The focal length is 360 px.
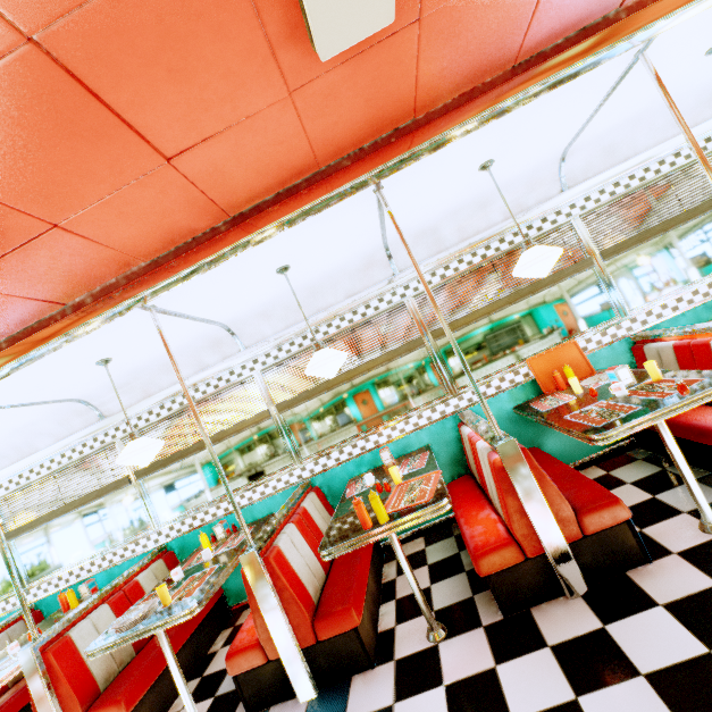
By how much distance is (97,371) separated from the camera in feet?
12.3

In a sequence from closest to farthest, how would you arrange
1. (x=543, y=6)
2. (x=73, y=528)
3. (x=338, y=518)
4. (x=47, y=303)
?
(x=543, y=6)
(x=47, y=303)
(x=338, y=518)
(x=73, y=528)

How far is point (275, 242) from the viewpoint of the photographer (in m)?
2.79

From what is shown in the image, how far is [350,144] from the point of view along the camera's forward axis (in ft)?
7.42

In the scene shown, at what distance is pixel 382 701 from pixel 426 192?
146 inches

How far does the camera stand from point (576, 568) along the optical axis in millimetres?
2368

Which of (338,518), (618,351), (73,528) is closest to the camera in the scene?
(338,518)

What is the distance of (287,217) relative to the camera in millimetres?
2354

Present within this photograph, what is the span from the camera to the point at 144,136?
1.60m

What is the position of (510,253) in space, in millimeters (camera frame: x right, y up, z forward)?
(1716, 1134, 4039)

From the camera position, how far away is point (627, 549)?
2389 millimetres

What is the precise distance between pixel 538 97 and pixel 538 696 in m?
3.44

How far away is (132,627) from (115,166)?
314 cm

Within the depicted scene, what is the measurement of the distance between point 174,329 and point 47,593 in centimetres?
405

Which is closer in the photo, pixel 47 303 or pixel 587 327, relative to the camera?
pixel 47 303

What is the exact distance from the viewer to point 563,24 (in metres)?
2.08

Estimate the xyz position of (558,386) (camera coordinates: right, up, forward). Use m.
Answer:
(2.10, -0.32, 3.78)

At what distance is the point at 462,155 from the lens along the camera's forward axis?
279 cm

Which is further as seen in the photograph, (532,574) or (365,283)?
(365,283)

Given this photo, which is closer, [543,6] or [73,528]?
[543,6]

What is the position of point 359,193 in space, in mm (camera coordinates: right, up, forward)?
(25, 1183, 2653)

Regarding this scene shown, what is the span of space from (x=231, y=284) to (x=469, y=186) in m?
2.40

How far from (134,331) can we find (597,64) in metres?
3.90
